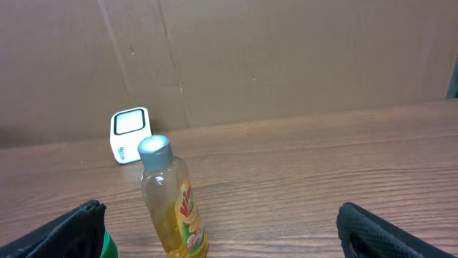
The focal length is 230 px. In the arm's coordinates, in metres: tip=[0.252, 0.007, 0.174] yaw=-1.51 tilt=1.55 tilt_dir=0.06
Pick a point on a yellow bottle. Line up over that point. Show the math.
Yellow bottle: pixel (166, 183)
Where the gripper would land: below the picture
Error right in the picture: about -0.069 m
Error up in the picture: about 0.111 m
Picture right, in the arm's axes = (cos(yaw), sin(yaw)) = (cos(-1.51), sin(-1.51)) = (0.061, -0.998)
Picture up, in the arm's axes = (-sin(yaw), cos(yaw)) = (0.998, 0.061)
Move = error right * picture right + error up * picture up = -0.069 * (0.061, -0.998) + 0.111 * (0.998, 0.061) = (0.107, 0.076) m
Target = tip + move = (0.252, 0.007) + (0.107, 0.076) = (0.359, 0.083) m
Distance to move = sqrt(0.107^2 + 0.076^2) = 0.131 m
Already lined up (within 0.02 m)? 0.131 >= 0.02, so no
